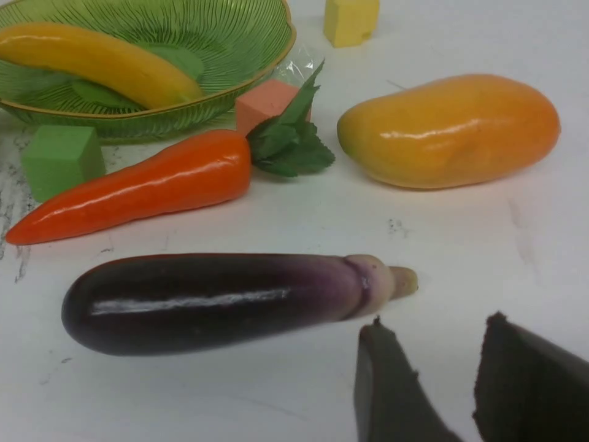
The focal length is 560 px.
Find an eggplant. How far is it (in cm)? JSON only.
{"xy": [155, 304], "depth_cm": 23.5}
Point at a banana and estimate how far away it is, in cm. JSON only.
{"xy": [54, 46], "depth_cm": 38.8}
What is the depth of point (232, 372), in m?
0.25
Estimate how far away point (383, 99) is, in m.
0.32
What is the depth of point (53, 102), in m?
0.42
